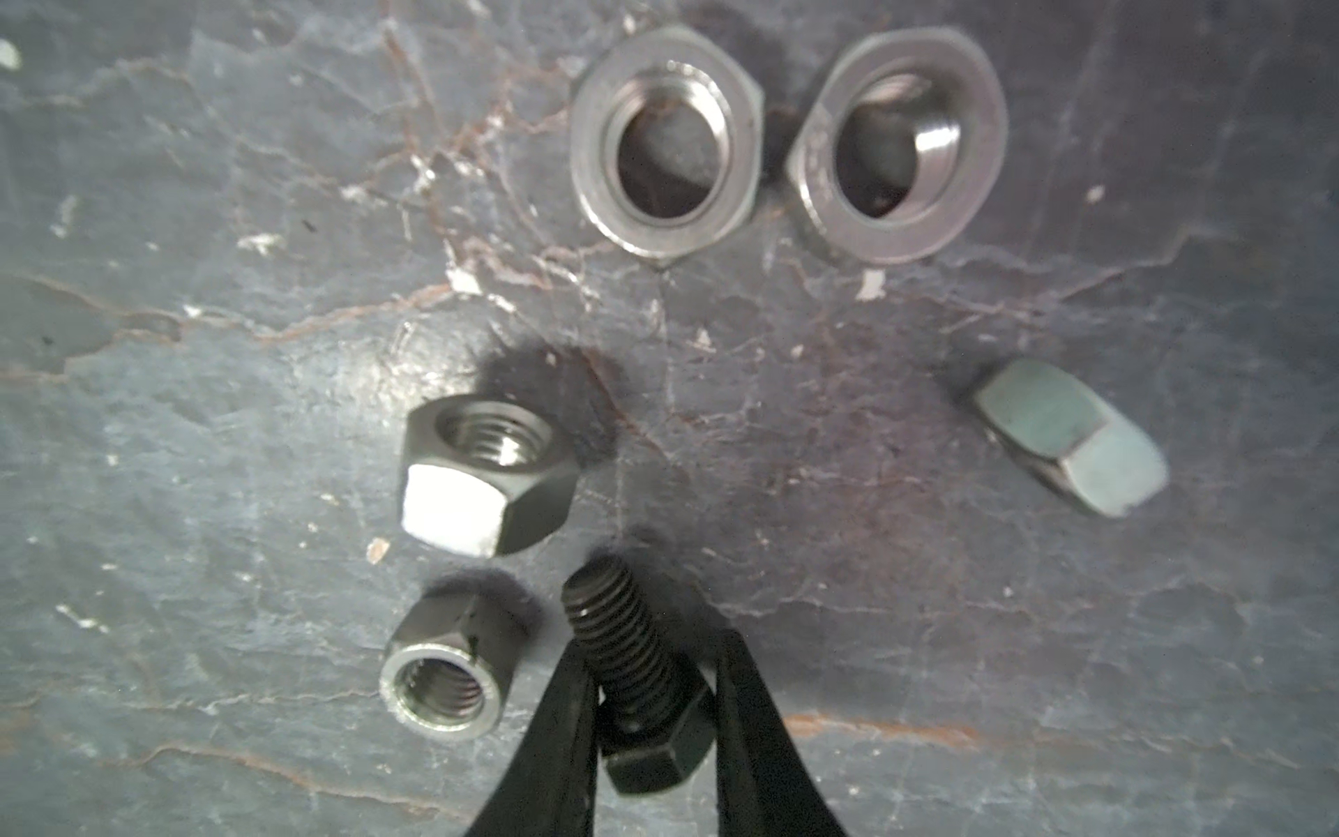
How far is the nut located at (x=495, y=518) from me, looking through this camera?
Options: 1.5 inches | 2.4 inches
2.4 inches
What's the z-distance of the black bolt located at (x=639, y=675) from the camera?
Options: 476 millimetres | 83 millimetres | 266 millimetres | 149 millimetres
83 millimetres
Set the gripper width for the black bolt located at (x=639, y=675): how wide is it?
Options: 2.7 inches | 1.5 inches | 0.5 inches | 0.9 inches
0.5 inches
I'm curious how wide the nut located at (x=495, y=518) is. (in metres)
0.023 metres
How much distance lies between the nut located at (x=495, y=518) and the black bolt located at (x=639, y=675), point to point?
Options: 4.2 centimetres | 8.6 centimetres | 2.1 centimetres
4.2 centimetres
